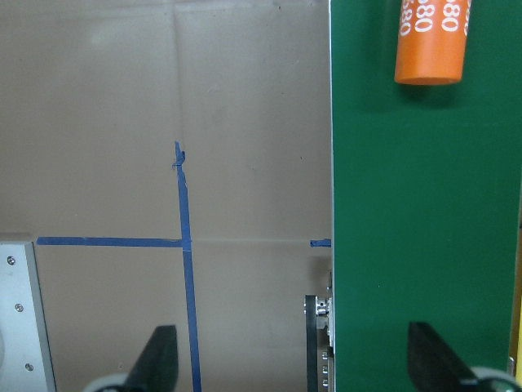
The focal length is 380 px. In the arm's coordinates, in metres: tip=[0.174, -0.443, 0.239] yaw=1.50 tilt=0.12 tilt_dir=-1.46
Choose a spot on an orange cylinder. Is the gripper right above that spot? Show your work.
Orange cylinder: pixel (432, 24)
Where the gripper would land: (301, 219)
Error right in the picture ≈ 0.092 m
Error up in the picture ≈ 0.157 m
Picture right, in the arm's axes = (cos(yaw), sin(yaw)) = (cos(1.50), sin(1.50)) = (0.071, 0.997)
Picture up, in the arm's axes = (-sin(yaw), cos(yaw)) = (-0.997, 0.071)
Move = error right * picture right + error up * picture up = 0.092 * (0.071, 0.997) + 0.157 * (-0.997, 0.071) = (-0.150, 0.103) m
Goal = tip + move = (0.174, -0.443) + (-0.150, 0.103) = (0.024, -0.340) m
Length of the move = sqrt((-0.150)^2 + 0.103^2) = 0.182 m
Lined up (within 0.02 m)? 0.182 >= 0.02, so no
